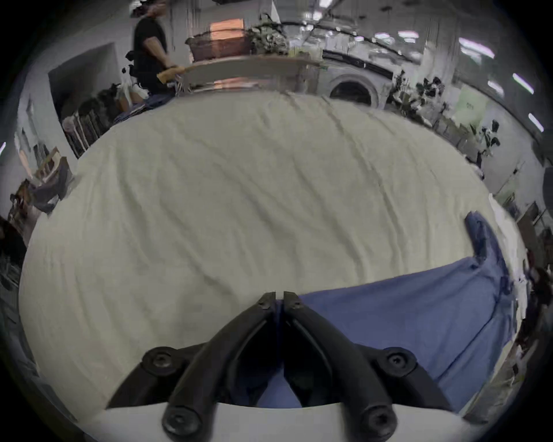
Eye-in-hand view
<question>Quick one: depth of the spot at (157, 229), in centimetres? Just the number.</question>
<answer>16.3</answer>
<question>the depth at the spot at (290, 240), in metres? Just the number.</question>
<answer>0.170</answer>
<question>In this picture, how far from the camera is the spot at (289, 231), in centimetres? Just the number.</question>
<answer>17.6</answer>
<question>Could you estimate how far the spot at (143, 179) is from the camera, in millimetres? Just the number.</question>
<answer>207</answer>
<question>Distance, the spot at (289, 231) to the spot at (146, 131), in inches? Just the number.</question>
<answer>18.5</answer>
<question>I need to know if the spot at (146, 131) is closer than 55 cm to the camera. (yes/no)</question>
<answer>Yes</answer>
